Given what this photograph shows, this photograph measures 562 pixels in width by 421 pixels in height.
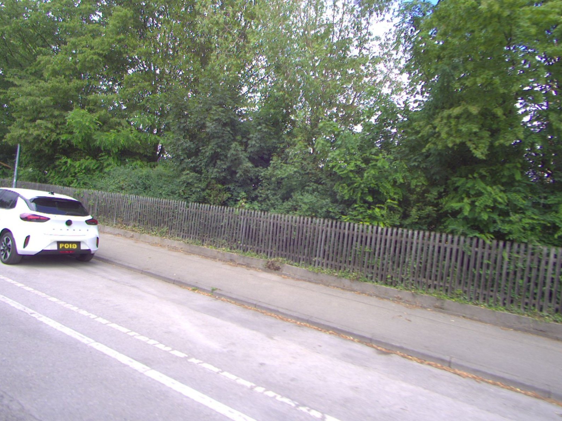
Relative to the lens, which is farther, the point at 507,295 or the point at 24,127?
the point at 24,127

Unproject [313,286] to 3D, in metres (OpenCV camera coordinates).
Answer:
(0.73, 1.65, 7.86)

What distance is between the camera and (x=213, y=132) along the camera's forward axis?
9.92 m

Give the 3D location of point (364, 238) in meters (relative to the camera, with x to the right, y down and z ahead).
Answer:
(1.86, 0.62, 7.83)

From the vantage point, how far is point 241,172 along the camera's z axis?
33.2ft

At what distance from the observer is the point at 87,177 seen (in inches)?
574

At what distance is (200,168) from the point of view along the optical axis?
1126cm

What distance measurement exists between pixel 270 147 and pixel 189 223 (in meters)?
3.59

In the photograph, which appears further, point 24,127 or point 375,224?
point 24,127

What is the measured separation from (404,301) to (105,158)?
474 inches

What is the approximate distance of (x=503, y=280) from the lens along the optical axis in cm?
654

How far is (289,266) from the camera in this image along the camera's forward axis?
28.3ft

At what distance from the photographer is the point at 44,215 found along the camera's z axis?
6675mm

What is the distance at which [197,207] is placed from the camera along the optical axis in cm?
1037

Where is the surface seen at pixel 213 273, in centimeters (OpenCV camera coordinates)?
(-157, 141, 792)

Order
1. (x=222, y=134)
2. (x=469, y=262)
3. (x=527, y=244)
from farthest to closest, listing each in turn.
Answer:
(x=222, y=134) → (x=469, y=262) → (x=527, y=244)

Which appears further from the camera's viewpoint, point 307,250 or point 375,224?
point 307,250

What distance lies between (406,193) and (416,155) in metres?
1.94

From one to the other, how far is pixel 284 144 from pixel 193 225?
437 cm

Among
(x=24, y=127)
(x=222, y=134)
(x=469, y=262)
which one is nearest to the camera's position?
(x=469, y=262)

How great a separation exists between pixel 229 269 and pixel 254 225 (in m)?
1.39

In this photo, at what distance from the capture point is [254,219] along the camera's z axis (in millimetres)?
9325

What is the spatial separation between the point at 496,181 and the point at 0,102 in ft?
70.9
